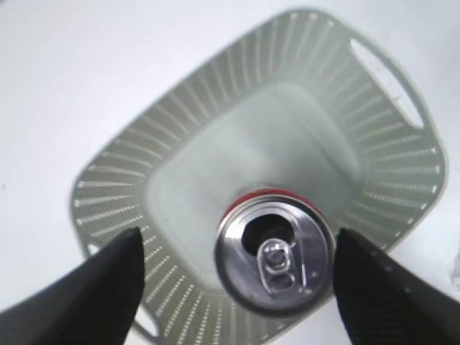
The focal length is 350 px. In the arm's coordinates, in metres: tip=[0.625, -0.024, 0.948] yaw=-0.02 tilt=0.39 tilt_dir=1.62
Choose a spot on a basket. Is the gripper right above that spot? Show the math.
Basket: pixel (180, 180)
Where the gripper would land: (237, 240)
Offset right in the picture ≈ -0.049 m
Offset up in the picture ≈ 0.018 m
Picture right, in the arm's axes = (cos(yaw), sin(yaw)) = (cos(-0.02), sin(-0.02)) = (1.000, -0.020)
Picture up, in the arm's axes = (-sin(yaw), cos(yaw)) = (0.020, 1.000)
Move = offset right · picture right + offset up · picture up = -0.049 · (1.000, -0.020) + 0.018 · (0.020, 1.000) = (-0.049, 0.019) m
New position = tip + move = (0.625, -0.024) + (-0.049, 0.019) = (0.576, -0.005) m
Length of the move = √((-0.049)² + 0.019²) = 0.053 m
Lined up (within 0.02 m)? 0.053 ≥ 0.02, so no
